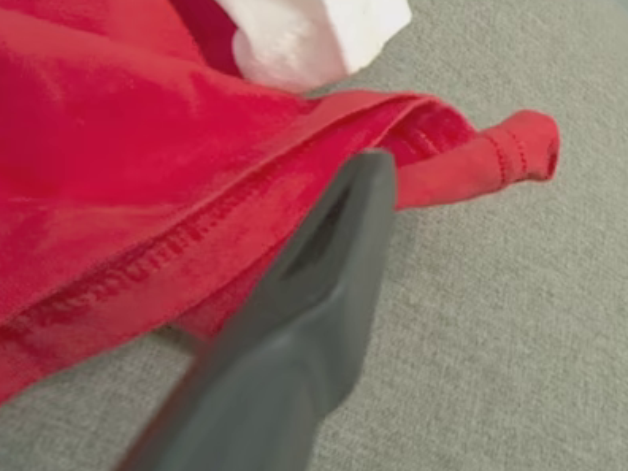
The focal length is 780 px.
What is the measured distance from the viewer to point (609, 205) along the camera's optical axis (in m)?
0.293

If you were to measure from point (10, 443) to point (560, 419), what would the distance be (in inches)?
5.78

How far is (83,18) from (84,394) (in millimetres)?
78

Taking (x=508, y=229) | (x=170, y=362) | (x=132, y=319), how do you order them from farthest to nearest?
(x=508, y=229), (x=170, y=362), (x=132, y=319)

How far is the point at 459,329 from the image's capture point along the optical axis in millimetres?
226

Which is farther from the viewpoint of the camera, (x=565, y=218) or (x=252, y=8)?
(x=565, y=218)

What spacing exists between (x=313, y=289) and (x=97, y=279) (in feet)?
0.255

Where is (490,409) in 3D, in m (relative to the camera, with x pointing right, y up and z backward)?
(0.049, -0.050, -0.221)

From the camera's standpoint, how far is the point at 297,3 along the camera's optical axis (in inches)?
7.46

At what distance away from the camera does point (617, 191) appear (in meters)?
0.301

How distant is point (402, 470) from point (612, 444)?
0.267ft

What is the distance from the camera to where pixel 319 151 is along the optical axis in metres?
0.176

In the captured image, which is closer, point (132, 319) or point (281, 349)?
point (281, 349)

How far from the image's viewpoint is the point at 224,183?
156 millimetres

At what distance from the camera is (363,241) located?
0.092 meters

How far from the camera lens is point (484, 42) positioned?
0.296 m

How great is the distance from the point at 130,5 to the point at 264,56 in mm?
31

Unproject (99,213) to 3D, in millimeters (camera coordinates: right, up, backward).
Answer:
(-36, 4, -149)

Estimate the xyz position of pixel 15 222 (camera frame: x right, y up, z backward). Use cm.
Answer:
(-4.9, 0.3, -14.6)

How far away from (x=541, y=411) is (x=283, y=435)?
173mm

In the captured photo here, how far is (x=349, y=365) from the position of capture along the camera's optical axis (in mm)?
89

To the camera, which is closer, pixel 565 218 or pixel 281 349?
pixel 281 349

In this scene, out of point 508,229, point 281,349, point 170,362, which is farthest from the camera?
point 508,229
